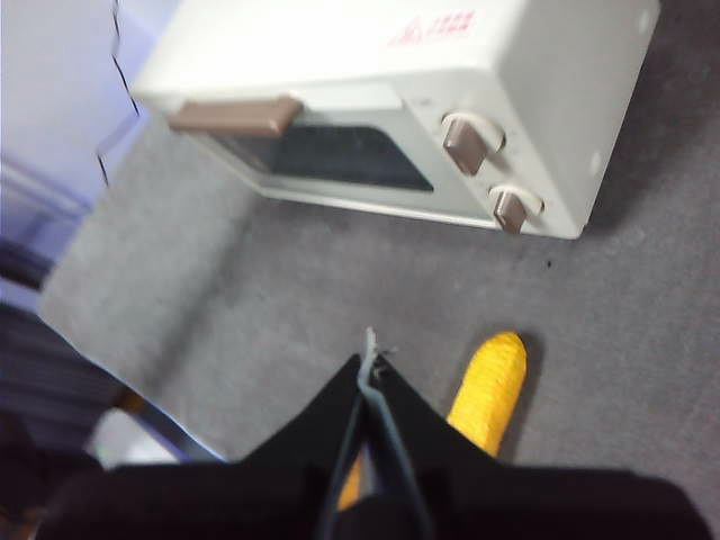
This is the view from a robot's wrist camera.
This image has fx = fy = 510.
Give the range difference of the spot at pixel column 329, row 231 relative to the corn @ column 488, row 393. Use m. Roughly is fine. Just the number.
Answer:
0.19
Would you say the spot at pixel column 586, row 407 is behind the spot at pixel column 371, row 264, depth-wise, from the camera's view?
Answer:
nope
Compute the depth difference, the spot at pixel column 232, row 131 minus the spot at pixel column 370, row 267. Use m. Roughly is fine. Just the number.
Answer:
-0.13
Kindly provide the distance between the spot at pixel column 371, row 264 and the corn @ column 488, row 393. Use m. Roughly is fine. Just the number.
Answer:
0.18
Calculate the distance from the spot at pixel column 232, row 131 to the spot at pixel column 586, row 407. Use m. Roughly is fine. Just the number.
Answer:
0.30
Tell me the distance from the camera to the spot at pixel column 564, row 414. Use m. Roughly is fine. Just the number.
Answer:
0.34
